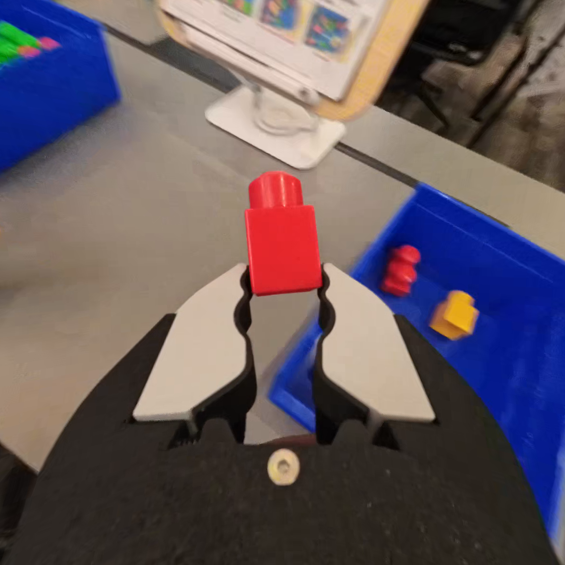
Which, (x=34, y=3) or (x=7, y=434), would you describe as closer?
(x=7, y=434)

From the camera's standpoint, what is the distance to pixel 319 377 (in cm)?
7.1

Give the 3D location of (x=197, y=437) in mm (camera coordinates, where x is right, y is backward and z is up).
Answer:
(-21, -65, -39)

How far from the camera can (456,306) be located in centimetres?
31.8

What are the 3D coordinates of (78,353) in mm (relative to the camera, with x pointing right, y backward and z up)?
(-219, -285, -77)

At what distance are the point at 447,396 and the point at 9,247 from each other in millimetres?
471

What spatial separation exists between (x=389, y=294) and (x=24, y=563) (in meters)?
0.366

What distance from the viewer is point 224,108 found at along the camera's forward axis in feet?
1.630

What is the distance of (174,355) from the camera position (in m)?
0.077

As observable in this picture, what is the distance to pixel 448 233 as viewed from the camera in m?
0.328

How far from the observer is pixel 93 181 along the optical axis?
1.291 ft

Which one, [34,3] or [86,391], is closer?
[86,391]

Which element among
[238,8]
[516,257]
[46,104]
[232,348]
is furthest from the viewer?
[46,104]

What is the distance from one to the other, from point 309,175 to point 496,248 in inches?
11.32

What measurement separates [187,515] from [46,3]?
69.2 centimetres

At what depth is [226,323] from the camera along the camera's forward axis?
88mm

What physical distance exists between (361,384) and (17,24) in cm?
76.8

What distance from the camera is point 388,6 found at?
0.271 meters

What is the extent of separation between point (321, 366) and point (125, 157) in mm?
488

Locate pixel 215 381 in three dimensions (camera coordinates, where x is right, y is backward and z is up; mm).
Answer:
(-18, -69, -26)

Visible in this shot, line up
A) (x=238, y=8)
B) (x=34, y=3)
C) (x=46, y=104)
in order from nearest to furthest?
(x=238, y=8)
(x=46, y=104)
(x=34, y=3)

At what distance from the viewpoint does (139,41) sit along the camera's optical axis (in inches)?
22.78

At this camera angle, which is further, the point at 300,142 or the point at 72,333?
the point at 300,142
